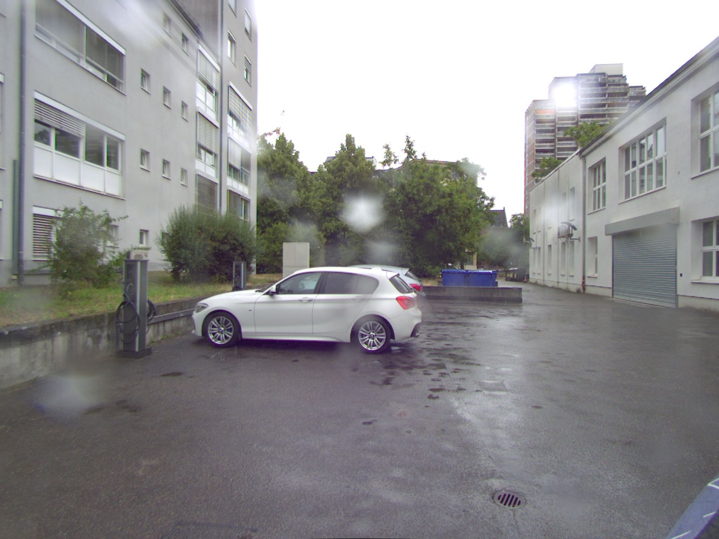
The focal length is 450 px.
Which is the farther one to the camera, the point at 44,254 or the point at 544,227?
the point at 544,227

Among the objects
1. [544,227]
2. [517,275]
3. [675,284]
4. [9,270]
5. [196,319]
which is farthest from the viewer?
[517,275]

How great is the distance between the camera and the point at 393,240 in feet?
85.4

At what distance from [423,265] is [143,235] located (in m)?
15.1

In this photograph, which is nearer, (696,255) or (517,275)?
(696,255)

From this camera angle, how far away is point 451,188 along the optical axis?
26.2 metres

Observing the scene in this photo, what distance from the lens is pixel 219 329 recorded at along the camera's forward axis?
791cm

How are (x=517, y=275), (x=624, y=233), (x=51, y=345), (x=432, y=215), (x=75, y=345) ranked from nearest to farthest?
(x=51, y=345) → (x=75, y=345) → (x=624, y=233) → (x=432, y=215) → (x=517, y=275)

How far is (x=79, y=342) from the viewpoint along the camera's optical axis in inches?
247

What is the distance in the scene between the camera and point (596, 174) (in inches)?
1062

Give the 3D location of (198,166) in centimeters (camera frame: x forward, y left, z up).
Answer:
(2313, 830, 515)

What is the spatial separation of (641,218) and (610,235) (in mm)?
4455

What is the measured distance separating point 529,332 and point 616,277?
1598cm

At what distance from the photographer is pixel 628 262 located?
71.9 ft

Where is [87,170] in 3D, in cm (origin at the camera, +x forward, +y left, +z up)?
(1476, 897, 316)

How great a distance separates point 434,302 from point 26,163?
1362 centimetres

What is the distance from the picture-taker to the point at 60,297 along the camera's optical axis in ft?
25.7

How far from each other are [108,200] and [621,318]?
1691 cm

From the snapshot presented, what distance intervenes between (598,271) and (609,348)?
70.4 feet

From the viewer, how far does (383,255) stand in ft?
87.0

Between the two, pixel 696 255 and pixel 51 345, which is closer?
pixel 51 345

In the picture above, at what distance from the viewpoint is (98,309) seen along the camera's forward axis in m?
7.28

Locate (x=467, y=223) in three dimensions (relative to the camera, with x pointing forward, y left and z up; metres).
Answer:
(28.50, -6.92, 2.89)
